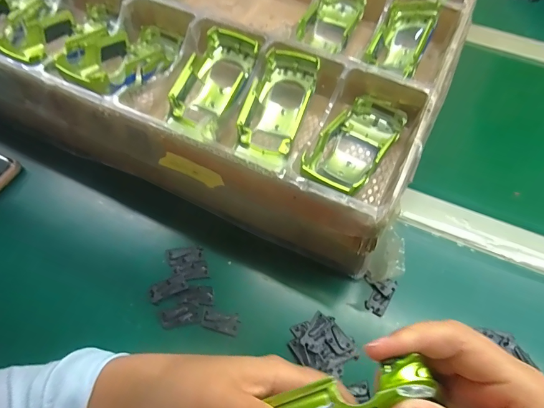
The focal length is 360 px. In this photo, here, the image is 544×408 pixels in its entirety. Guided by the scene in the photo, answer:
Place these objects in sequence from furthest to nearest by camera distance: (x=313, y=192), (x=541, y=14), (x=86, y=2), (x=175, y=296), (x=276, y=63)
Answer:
(x=541, y=14)
(x=86, y=2)
(x=276, y=63)
(x=175, y=296)
(x=313, y=192)

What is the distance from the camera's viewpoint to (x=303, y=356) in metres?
0.295

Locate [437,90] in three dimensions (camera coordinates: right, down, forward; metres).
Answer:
(0.151, -0.104, 0.334)

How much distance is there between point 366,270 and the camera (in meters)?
0.331

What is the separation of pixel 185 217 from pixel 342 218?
19.36 inches

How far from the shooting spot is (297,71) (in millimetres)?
362

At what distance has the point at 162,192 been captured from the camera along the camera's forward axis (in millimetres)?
680

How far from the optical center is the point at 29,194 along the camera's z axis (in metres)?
0.387

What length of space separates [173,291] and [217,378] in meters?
0.160

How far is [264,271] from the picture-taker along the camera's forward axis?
0.757 metres

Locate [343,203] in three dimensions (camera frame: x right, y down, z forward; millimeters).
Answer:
(52, 0, 264)

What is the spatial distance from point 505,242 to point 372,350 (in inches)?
11.04

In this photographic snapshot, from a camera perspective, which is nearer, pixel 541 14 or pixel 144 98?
pixel 144 98

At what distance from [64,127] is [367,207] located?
30.0 centimetres

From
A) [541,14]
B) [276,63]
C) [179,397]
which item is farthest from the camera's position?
[541,14]

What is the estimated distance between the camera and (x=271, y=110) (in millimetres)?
360

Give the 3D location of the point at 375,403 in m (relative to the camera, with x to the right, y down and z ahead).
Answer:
(0.043, 0.083, 0.148)

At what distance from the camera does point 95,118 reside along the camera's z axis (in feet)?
1.065

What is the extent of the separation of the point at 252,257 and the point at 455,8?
0.537 metres

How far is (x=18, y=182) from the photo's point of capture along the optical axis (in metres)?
0.390

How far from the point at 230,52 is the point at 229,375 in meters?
0.309

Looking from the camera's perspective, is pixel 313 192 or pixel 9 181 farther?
pixel 9 181

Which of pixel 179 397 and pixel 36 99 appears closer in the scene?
pixel 179 397
